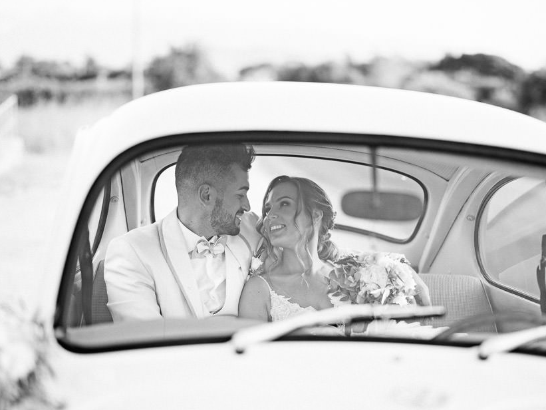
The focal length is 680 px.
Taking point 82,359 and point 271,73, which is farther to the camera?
point 271,73

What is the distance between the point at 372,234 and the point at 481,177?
0.47 meters

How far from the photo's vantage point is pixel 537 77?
2716 cm

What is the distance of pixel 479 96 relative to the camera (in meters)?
28.8

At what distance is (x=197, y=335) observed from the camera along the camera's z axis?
1825 mm

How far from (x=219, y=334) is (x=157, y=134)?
24.0 inches

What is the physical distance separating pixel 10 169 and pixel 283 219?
59.1ft

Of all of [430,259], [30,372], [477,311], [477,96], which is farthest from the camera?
[477,96]

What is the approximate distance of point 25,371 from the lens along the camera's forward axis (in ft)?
5.19

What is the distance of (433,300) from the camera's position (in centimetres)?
252

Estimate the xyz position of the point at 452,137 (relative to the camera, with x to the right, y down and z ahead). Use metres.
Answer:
(0.53, -0.20, 1.99)

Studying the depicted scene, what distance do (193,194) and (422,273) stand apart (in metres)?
0.99

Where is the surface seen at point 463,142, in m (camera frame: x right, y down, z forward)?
(0.56, -0.18, 1.98)

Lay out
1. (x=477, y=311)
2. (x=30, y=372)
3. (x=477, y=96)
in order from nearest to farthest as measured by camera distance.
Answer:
(x=30, y=372) → (x=477, y=311) → (x=477, y=96)

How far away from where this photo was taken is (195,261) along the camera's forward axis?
95.3 inches

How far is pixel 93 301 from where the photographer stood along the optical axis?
2.07 meters

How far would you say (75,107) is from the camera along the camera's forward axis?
2603 cm

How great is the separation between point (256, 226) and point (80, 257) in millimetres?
720

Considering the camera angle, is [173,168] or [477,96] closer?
[173,168]

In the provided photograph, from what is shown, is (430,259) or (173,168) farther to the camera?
(430,259)

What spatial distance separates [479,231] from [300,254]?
85 cm

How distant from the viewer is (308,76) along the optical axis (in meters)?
33.2

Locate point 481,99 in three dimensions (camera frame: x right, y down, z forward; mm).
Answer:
(8605, -4343, 27900)
